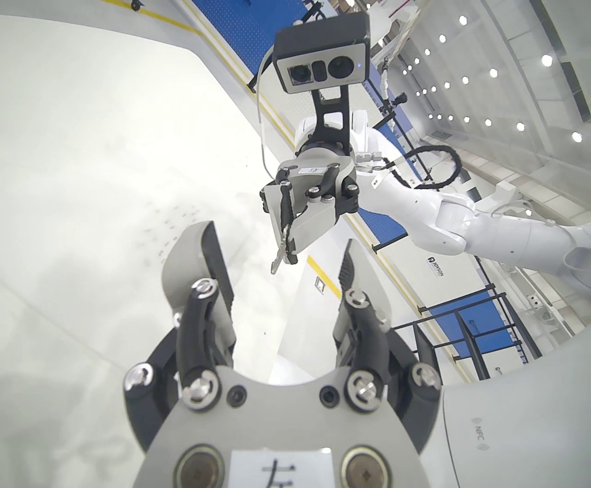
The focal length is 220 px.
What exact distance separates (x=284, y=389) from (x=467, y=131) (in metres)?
8.23

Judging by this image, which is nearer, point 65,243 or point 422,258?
point 65,243

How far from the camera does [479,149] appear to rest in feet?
18.16

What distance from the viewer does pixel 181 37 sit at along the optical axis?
198.6 centimetres

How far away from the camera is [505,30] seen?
339.9 centimetres

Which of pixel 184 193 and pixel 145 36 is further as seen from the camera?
pixel 145 36

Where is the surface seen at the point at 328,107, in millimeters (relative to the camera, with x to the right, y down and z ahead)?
(40, -132, 210)

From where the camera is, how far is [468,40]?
4.32 m

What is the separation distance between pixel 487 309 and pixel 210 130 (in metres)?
4.04

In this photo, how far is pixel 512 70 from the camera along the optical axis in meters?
3.79

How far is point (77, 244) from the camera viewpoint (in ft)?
0.66

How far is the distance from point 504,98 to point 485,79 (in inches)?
25.45

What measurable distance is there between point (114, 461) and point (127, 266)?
0.551ft

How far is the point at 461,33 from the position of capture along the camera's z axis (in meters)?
4.34

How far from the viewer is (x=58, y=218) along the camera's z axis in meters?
0.20

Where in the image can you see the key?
(276, 263)

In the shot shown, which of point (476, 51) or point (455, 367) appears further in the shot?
point (476, 51)

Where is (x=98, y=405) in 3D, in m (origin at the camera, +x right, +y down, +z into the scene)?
(-0.154, 0.132, 0.166)
